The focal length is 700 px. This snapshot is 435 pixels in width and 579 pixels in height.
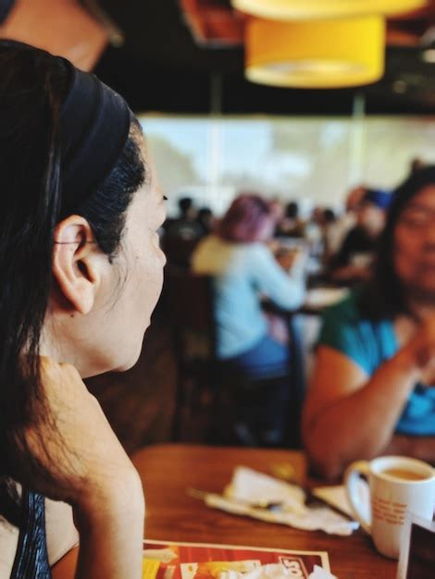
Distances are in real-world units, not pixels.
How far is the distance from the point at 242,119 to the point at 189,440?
1005cm

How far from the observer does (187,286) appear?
3006 mm

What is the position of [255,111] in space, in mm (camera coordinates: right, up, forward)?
(716, 3323, 13070)

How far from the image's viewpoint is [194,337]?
3516mm

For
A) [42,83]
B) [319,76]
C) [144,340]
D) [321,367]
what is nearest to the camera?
[42,83]

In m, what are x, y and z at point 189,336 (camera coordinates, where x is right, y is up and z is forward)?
(-0.14, -0.23, 3.48)

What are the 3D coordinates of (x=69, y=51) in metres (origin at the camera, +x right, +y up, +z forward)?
(-0.97, 1.56, 4.60)

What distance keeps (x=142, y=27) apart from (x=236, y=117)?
5.41 meters

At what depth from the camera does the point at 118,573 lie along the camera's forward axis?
1.94 ft

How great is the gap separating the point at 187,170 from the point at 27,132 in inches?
500

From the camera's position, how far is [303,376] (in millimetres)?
3439

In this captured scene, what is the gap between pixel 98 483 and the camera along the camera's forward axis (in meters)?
0.57

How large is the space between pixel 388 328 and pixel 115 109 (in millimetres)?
1240

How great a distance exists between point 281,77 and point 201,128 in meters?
8.16

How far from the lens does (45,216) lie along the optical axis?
21.2 inches

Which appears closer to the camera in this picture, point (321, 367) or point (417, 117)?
point (321, 367)

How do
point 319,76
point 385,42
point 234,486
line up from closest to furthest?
1. point 234,486
2. point 319,76
3. point 385,42

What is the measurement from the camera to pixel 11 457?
0.55 meters

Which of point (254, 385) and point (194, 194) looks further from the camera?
point (194, 194)

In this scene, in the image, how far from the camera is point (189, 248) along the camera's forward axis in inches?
242

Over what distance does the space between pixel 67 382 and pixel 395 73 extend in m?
10.2

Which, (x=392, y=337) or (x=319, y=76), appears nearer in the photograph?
(x=392, y=337)

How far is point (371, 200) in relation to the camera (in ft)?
17.3
